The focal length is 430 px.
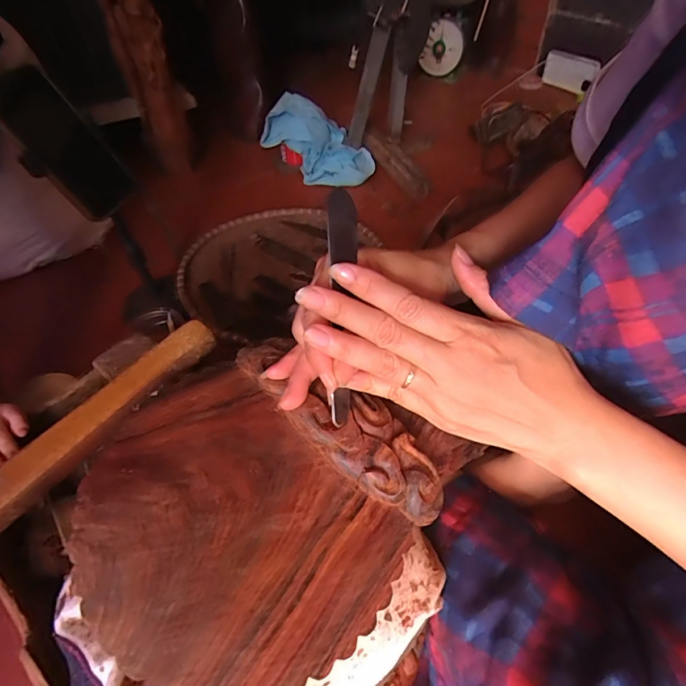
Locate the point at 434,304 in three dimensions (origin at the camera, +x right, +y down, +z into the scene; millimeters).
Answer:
(48, -20, 226)

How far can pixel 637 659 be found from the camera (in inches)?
9.21

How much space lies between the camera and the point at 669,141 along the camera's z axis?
0.190 metres

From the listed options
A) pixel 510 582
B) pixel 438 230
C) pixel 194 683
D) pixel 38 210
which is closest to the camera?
pixel 194 683

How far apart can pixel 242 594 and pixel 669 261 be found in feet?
0.874

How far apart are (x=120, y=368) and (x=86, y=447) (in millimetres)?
104

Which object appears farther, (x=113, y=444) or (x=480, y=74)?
(x=480, y=74)

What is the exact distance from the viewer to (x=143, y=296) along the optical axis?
0.669m

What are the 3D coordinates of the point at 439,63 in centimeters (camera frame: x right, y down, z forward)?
(26.6, -77.1, 119.1)

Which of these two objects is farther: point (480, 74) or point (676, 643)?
point (480, 74)

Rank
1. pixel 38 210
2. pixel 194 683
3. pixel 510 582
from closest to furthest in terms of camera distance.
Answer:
pixel 194 683 < pixel 510 582 < pixel 38 210

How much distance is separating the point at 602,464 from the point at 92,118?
3.624 ft

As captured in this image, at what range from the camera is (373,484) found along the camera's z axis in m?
0.245

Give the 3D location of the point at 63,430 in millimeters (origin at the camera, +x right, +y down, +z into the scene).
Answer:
(-244, 76, 376)

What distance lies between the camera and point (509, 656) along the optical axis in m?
0.257

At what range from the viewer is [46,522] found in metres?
0.406

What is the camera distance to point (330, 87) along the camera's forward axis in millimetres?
1159

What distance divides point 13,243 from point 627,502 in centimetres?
90.3

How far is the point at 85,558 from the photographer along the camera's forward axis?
203 mm

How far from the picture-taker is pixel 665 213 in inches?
8.14

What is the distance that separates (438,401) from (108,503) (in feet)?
0.588

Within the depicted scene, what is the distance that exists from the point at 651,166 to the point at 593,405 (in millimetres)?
121

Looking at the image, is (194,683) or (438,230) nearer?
(194,683)
